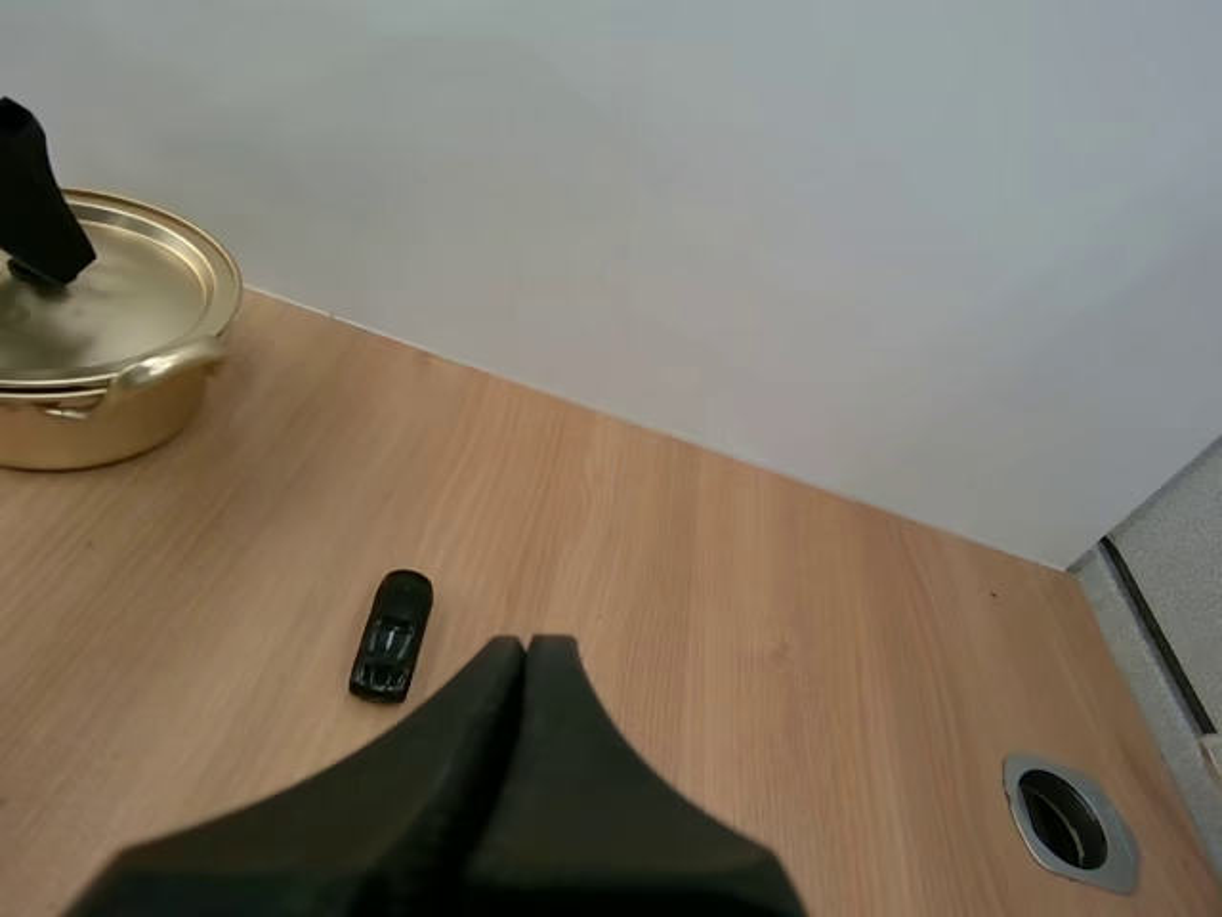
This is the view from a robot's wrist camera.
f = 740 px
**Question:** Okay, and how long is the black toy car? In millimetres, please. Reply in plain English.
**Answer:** Around 66 millimeters, longest side.

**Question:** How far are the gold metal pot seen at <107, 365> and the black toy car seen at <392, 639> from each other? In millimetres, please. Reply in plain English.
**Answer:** approx 180 millimeters

